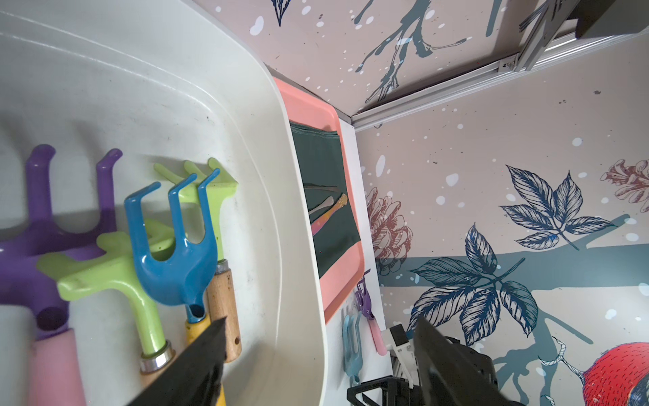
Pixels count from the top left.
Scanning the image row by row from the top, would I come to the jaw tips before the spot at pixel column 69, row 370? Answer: yep
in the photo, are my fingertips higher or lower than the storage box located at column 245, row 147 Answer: lower
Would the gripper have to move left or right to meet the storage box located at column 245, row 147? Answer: left
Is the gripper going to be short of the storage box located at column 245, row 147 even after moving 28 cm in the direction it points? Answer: nope
